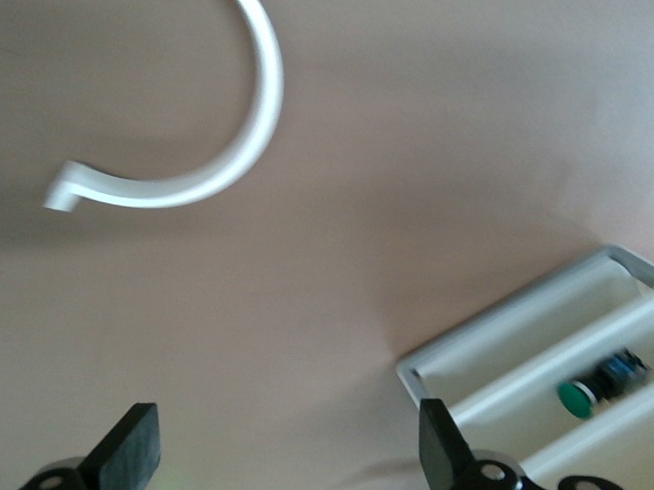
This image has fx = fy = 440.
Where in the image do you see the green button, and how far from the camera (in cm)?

(x=580, y=396), 44 centimetres

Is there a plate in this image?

No

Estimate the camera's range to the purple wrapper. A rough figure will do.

Purple wrapper not found

